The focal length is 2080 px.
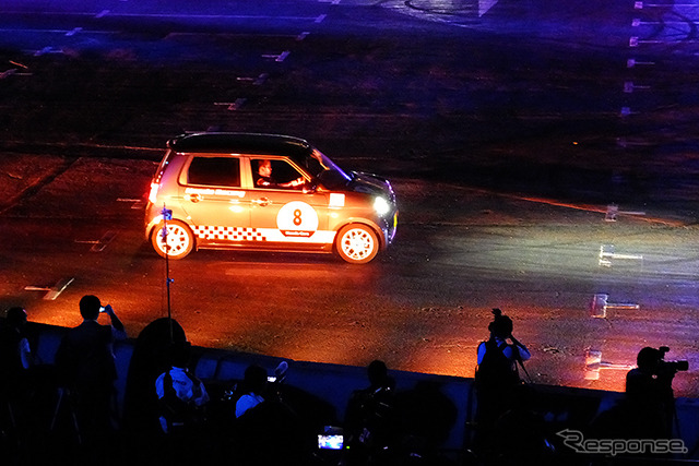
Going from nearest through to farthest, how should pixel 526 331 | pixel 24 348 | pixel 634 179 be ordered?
pixel 24 348
pixel 526 331
pixel 634 179

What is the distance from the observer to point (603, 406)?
17891 millimetres

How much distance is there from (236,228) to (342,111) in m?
14.0

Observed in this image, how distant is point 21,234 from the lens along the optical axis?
3123 centimetres

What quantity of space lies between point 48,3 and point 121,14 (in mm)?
3568

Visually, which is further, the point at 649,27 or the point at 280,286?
the point at 649,27

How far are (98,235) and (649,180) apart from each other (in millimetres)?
9853

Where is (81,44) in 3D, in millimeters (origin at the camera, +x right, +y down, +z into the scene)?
(-6809, -4798, 52906)

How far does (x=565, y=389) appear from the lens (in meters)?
18.5

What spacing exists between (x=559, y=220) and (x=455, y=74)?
1556 cm

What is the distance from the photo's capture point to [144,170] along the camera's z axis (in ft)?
121

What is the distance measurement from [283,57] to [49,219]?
18.5 m

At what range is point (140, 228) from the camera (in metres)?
31.9

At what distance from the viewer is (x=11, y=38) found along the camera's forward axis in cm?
5409

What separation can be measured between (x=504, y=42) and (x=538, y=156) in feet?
47.5

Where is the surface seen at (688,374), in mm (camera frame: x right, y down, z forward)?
(3777, 1581, 23203)

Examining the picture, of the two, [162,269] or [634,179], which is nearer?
[162,269]

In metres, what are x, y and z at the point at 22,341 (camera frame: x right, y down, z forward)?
(-2.77, 0.91, 17.62)

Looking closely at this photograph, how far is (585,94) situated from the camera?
4419 centimetres

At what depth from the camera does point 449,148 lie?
3872 centimetres

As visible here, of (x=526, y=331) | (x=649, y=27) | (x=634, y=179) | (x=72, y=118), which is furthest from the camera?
(x=649, y=27)

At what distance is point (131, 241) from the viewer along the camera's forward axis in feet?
101

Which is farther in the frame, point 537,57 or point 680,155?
point 537,57
